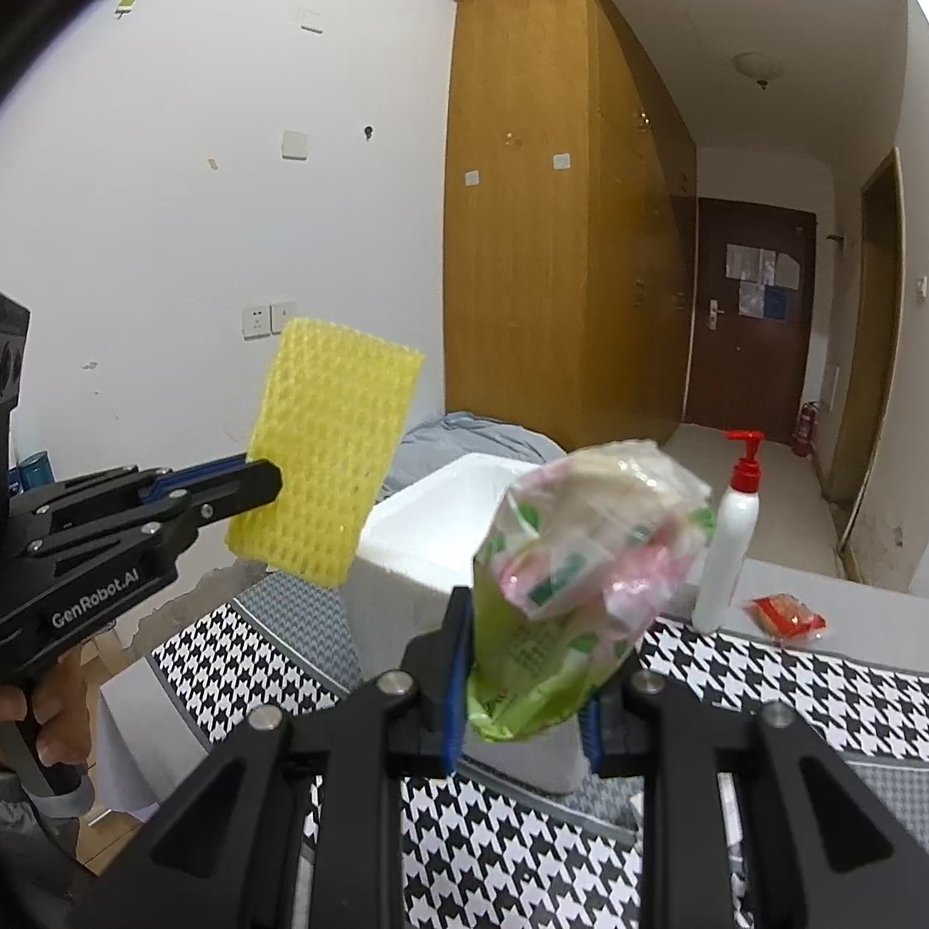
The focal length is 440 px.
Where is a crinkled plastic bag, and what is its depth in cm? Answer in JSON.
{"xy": [583, 572], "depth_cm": 6.8}
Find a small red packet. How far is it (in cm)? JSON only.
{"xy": [783, 619], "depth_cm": 36.9}
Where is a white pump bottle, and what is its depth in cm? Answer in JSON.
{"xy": [729, 544], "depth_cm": 34.9}
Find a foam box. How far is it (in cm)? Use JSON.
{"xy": [433, 529], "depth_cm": 32.0}
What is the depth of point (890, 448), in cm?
134.9
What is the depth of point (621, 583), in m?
0.067
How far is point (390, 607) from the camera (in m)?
0.231
